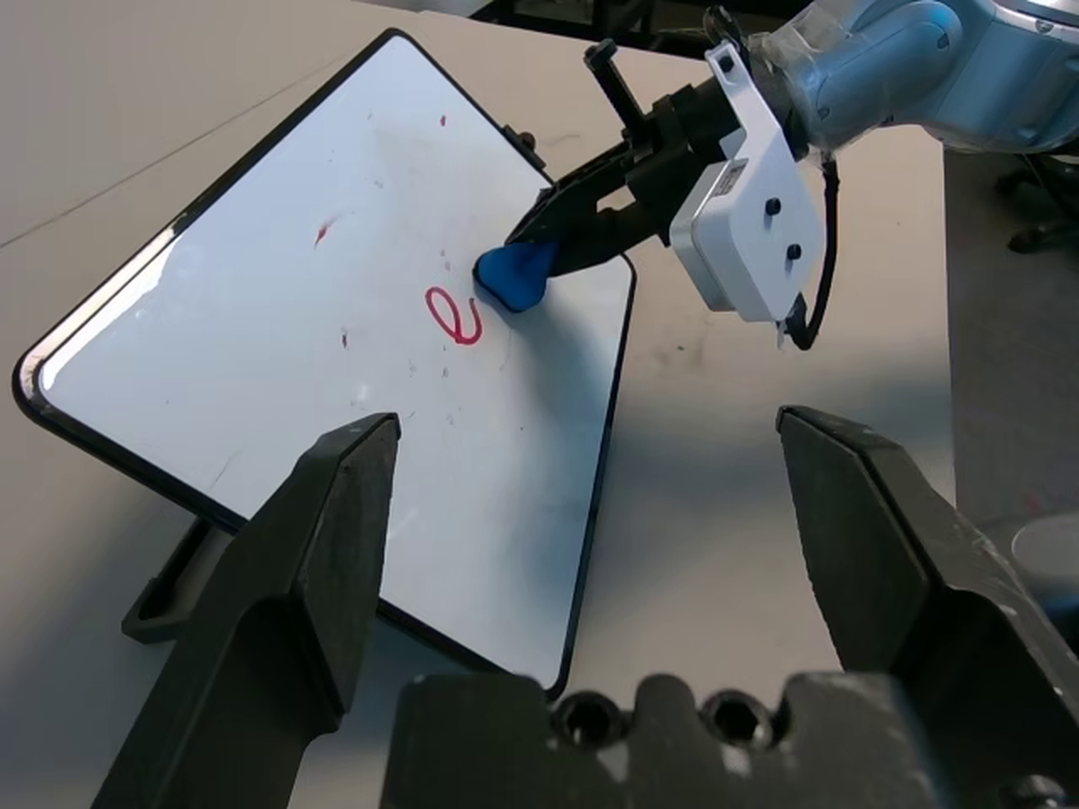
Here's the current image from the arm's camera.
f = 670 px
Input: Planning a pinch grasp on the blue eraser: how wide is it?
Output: In reality, the blue eraser is 37 millimetres wide.
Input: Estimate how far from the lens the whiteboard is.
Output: Seen from the camera, the whiteboard lies at a depth of 243 millimetres.
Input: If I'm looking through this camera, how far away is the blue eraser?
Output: The distance between the camera and the blue eraser comes out to 330 millimetres.
